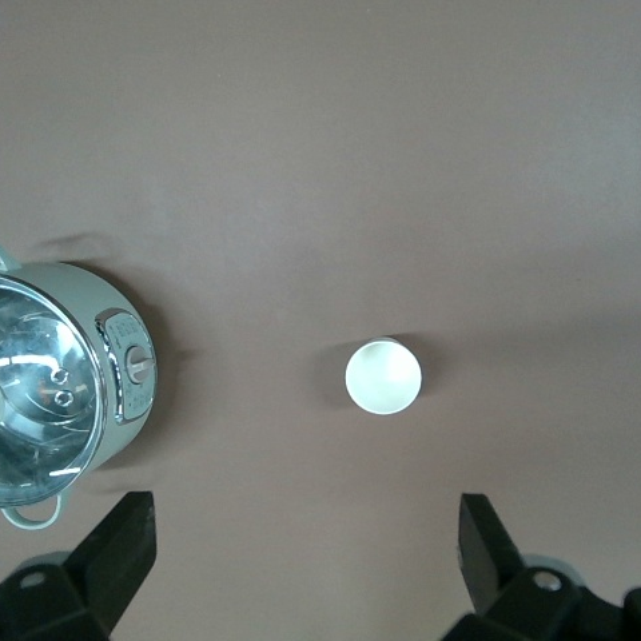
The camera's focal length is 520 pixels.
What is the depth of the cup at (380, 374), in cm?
52.7
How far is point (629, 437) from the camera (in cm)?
60.1
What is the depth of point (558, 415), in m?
0.603
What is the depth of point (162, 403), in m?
0.639
